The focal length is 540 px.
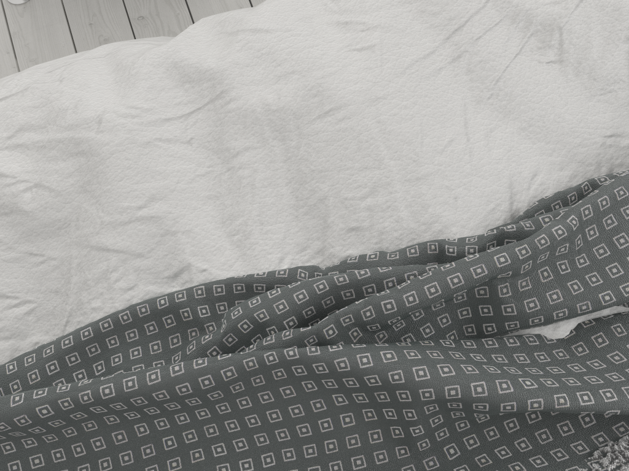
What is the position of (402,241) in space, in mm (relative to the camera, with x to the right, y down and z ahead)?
(96, 6, 598)

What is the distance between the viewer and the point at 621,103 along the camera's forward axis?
649mm

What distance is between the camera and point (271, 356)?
0.51 metres

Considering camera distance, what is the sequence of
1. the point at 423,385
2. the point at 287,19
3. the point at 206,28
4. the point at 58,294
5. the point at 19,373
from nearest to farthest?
the point at 423,385, the point at 19,373, the point at 58,294, the point at 287,19, the point at 206,28

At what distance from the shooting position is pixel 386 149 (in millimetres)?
618

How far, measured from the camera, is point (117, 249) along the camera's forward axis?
0.62m

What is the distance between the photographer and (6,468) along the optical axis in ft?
1.80

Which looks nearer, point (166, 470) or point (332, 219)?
point (166, 470)

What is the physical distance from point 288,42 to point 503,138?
0.29m

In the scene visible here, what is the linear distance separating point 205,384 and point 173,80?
15.5 inches

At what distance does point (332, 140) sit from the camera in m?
0.63

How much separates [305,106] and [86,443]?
437 mm

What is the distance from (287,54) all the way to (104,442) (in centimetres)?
49

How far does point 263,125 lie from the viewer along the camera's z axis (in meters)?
0.66

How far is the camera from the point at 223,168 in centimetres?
66

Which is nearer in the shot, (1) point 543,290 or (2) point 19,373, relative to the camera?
(1) point 543,290

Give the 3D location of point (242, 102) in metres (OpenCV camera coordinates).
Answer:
(-0.09, -0.16, 0.66)

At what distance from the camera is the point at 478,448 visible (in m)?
0.53

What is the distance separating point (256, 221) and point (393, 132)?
0.62 feet

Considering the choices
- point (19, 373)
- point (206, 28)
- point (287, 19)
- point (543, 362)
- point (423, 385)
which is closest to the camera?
point (423, 385)

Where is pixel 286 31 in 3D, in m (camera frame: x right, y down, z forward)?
(-0.04, -0.26, 0.69)

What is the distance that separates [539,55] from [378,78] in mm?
201

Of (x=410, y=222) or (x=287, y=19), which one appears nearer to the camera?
(x=410, y=222)
